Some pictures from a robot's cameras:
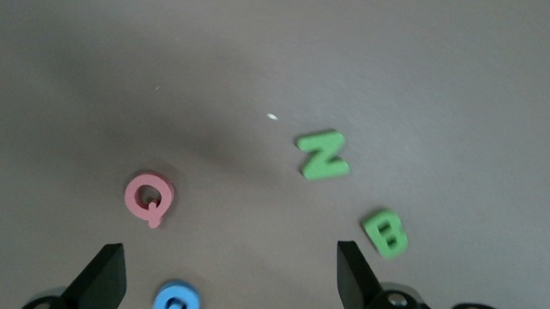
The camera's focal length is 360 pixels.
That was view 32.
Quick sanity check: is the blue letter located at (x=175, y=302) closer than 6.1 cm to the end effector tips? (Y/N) N
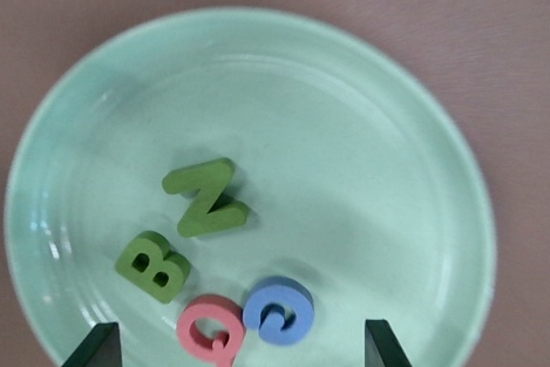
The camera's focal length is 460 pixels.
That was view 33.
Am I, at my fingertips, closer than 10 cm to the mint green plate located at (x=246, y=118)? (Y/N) Y
